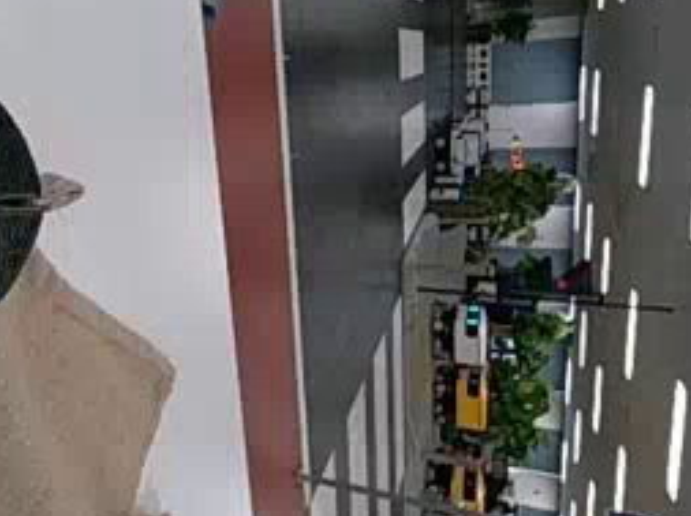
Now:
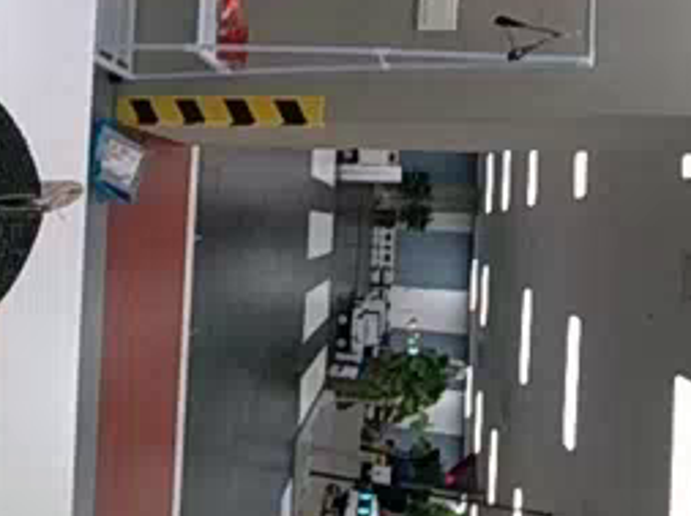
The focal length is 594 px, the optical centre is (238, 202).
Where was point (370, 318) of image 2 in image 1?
[469, 138]
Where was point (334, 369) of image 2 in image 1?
[435, 193]
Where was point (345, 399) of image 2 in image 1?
[448, 221]
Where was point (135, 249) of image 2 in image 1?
[225, 73]
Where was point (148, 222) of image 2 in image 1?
[235, 44]
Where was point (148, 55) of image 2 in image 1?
out of view
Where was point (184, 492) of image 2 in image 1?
[302, 308]
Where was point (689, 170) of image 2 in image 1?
out of view
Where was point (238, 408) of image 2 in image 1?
[344, 231]
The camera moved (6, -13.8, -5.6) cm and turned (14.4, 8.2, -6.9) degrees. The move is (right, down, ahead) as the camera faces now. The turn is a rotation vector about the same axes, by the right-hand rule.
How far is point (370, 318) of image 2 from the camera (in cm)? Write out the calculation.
Match in image 1: (469, 138)
Lens distortion: small
Corrected for the turn = (469, 138) rotated by (-14.4, -8.2, 6.9) degrees = (374, 310)
Disparity in y = 310 - 318 = -8 px, too small to triangulate
Depth by eye ≈ 937.1 cm
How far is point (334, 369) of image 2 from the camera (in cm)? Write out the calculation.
Match in image 1: (435, 193)
Lens distortion: small
Corrected for the turn = (435, 193) rotated by (-14.4, -8.2, 6.9) degrees = (340, 361)
Disparity in y = 361 - 369 = -8 px, too small to triangulate
Depth by eye ≈ 897.4 cm
